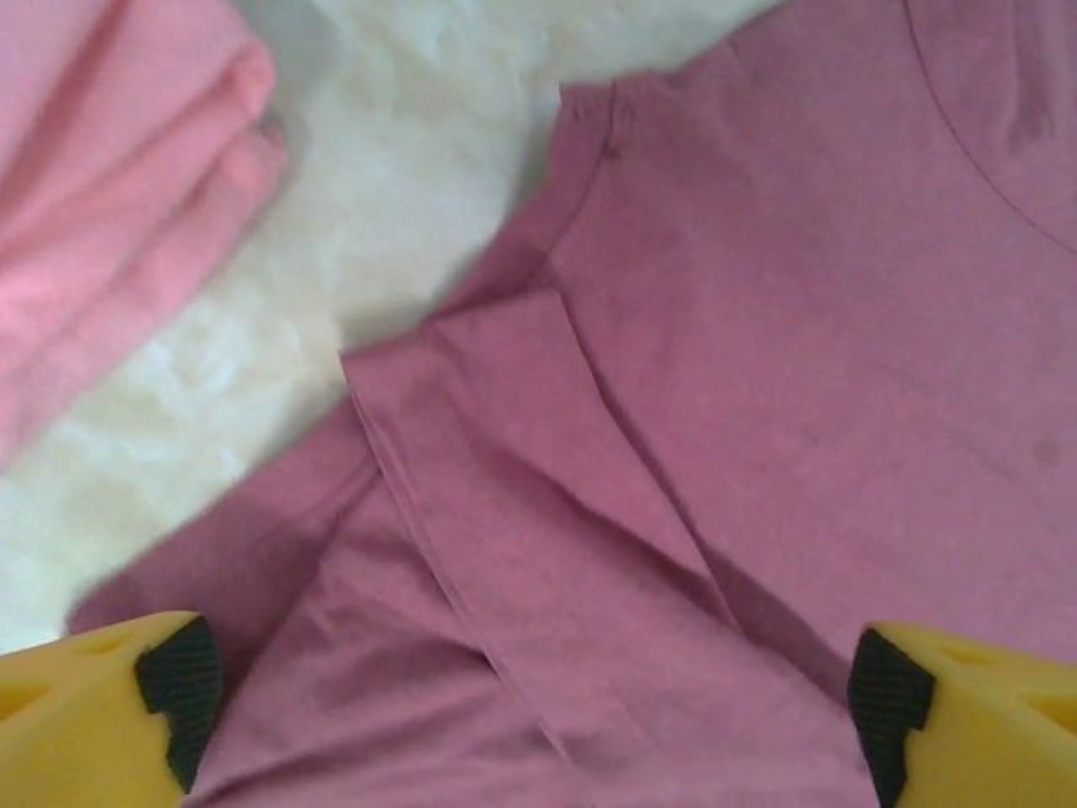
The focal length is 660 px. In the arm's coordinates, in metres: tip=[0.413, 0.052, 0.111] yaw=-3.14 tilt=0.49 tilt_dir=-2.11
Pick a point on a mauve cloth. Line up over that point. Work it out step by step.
Mauve cloth: at (737, 408)
Spot straight below the gripper: (440, 518)
Offset right in the picture ~ 0.092 m
Offset up in the picture ~ 0.031 m
Picture right, in the arm's axes = (cos(yaw), sin(yaw)) = (cos(-3.14), sin(-3.14)) = (-1.000, -0.002)
Picture up, in the arm's axes = (-sin(yaw), cos(yaw)) = (0.002, -1.000)
Move = offset right * picture right + offset up * picture up = 0.092 * (-1.000, -0.002) + 0.031 * (0.002, -1.000) = (-0.092, -0.031) m
Goal = tip + move = (0.413, 0.052) + (-0.092, -0.031) = (0.321, 0.021) m
Distance to move = sqrt((-0.092)**2 + (-0.031)**2) = 0.097 m
Lined up to begin with (within 0.02 m)? 0.097 >= 0.02, so no
